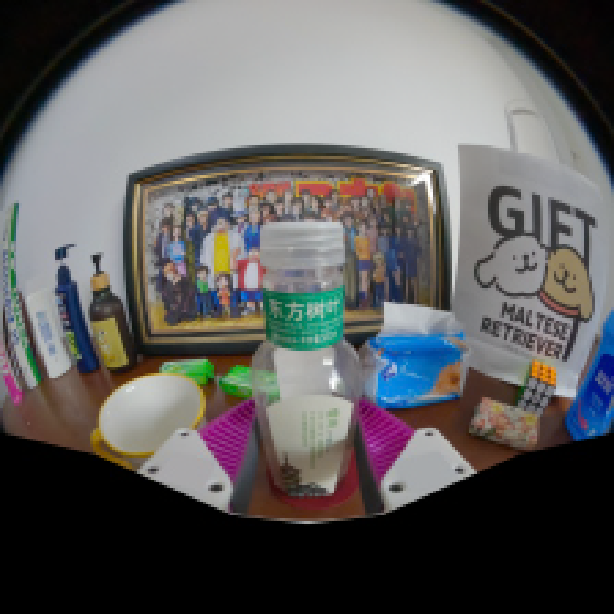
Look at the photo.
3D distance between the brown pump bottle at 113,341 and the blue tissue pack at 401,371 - 42 centimeters
